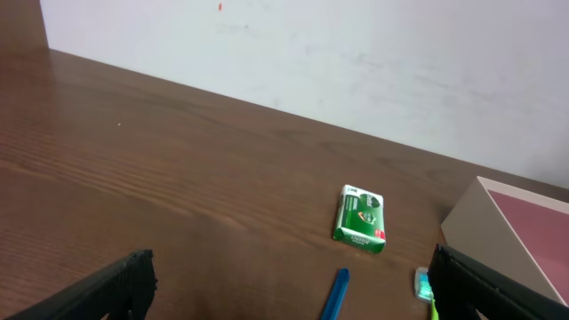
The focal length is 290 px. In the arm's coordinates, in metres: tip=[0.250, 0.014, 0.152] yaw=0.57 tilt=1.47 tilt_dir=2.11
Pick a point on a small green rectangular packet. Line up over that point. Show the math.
Small green rectangular packet: at (360, 216)
Spot straight below the gripper: below the picture
Gap right in the picture ~ 0.128 m
Gap up in the picture ~ 0.194 m
Picture right, in the arm's axes = (cos(yaw), sin(yaw)) = (cos(0.57), sin(0.57)) = (0.842, 0.540)
Picture up, in the arm's axes = (-sin(yaw), cos(yaw)) = (-0.540, 0.842)
Move = gap right * picture right + gap up * picture up = 0.128 * (0.842, 0.540) + 0.194 * (-0.540, 0.842) = (0.003, 0.232) m
Target = tip + move = (0.250, 0.014) + (0.003, 0.232) = (0.253, 0.246) m
Distance to move = sqrt(0.003**2 + 0.232**2) = 0.232 m
Lined up before the move (within 0.02 m)? 0.232 >= 0.02, so no
